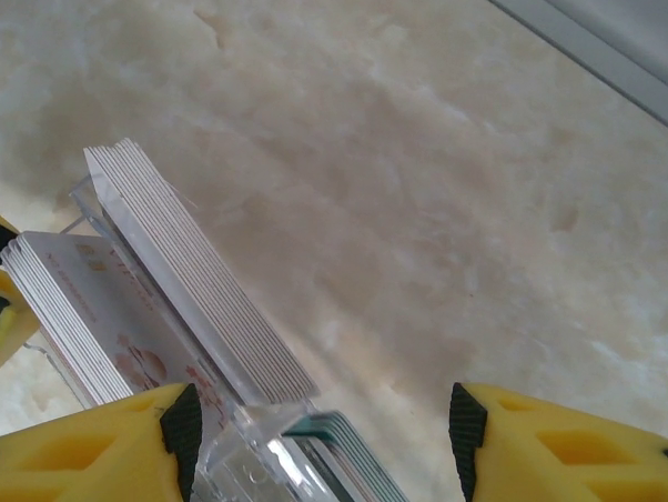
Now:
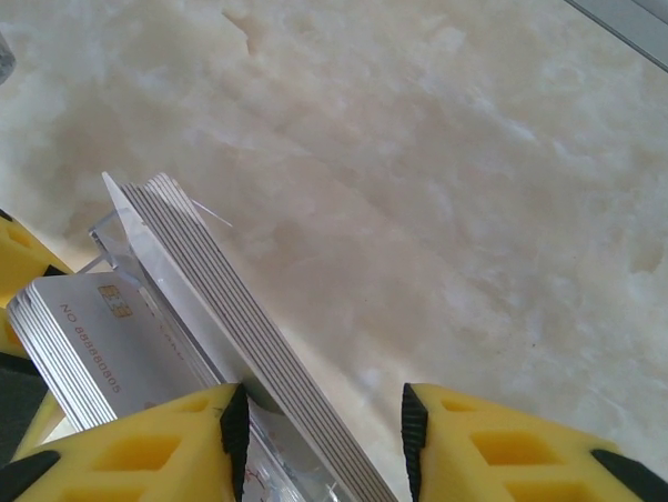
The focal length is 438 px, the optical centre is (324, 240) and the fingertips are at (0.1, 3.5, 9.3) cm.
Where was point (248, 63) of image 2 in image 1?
[217, 56]
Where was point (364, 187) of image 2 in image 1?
[323, 163]
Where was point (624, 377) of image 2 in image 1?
[548, 320]
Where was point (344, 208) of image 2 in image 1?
[305, 181]
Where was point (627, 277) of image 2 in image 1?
[548, 235]
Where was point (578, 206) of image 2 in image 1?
[506, 176]
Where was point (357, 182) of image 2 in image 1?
[317, 159]
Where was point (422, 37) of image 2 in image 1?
[370, 33]
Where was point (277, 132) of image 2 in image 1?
[245, 116]
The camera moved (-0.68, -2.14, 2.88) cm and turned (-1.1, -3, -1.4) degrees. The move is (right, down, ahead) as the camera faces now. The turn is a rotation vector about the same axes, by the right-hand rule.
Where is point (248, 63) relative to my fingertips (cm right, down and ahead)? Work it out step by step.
In image 1: (217, 56)
Lens distortion: small, but the shift is too small to rely on once the turn is undone
Depth ≈ 21.8 cm
Right of the camera = (x - centre x) × depth / focal length = (248 - 324) × 21.8 / 438 = -3.8 cm
Down from the camera = (y - centre y) × depth / focal length = (63 - 240) × 21.8 / 438 = -8.8 cm
Offset = (right, down, depth) - fingertips = (-3.8, -8.8, 21.8) - (0.1, 3.5, 9.3) = (-3.9, -12.3, 12.5) cm
If I closed now, would that point be between the fingertips? no
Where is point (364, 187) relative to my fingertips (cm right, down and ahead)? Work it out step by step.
In image 1: (323, 163)
Lens distortion: small
Corrected for the turn = (323, 163) rotated by (1.1, 3, 1.4) degrees = (348, 154)
Shift in y = 154 - 187 = -33 px
Pixels from centre = 154 - 240 = -86 px
Depth = (focal length × move down - pixels from centre × move ahead) / shift = (438 × (-2.14) - (-86) × 2.88) / (-33) = (-937.32 - (-247.68)) / (-33) = -689.64 / (-33) = 20.9 cm
Right of the camera = (x - centre x) × depth / focal length = (364 - 324) × 20.9 / 438 = 1.9 cm
Down from the camera = (y - centre y) × depth / focal length = (187 - 240) × 20.9 / 438 = -2.5 cm
Offset = (right, down, depth) - fingertips = (1.9, -2.5, 20.9) - (0.1, 3.5, 9.3) = (1.8, -6.0, 11.6) cm
If I closed now, would that point be between the fingertips? no
